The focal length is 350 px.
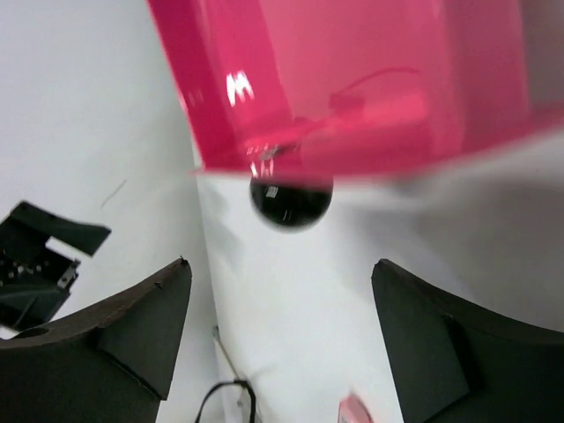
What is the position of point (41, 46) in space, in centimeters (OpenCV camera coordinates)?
(-44.1, -30.3, 61.3)

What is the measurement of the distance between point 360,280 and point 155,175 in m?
0.626

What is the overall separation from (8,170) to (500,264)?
77.8 cm

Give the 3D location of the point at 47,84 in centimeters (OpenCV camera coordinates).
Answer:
(-44.0, -24.0, 62.5)

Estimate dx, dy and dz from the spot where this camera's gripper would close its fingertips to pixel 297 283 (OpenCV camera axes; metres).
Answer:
(0.011, 0.038, 0.156)

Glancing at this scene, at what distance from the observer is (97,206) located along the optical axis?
0.697m

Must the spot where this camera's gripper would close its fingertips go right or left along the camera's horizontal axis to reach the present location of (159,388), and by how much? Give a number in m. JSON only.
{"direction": "left", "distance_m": 0.038}

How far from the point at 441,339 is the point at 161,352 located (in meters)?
0.084

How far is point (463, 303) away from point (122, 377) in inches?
3.56

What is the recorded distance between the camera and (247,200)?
1.318 ft

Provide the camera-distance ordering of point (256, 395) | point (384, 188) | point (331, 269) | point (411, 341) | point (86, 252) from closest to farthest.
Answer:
point (411, 341)
point (384, 188)
point (331, 269)
point (86, 252)
point (256, 395)

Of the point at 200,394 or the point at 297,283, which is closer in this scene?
the point at 297,283

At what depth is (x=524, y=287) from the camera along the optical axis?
0.118 metres

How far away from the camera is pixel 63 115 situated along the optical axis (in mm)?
645

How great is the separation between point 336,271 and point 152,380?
153 mm

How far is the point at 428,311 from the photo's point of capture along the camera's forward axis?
0.092 m

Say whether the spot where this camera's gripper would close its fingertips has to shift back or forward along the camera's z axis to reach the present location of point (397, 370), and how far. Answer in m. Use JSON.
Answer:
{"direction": "back", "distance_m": 0.031}

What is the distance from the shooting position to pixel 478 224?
0.428 ft

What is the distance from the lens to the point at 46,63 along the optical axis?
0.620m

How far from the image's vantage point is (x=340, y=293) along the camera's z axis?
23.7cm

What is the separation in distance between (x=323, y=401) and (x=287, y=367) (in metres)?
0.080

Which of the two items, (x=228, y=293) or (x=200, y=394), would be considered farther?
(x=200, y=394)

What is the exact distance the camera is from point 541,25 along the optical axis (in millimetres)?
101

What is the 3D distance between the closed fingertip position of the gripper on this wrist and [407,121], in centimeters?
8.4

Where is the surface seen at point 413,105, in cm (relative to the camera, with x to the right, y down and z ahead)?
(5.3, -4.7, 14.7)

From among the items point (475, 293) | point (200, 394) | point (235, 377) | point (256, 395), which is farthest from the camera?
point (200, 394)

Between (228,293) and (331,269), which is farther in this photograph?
(228,293)
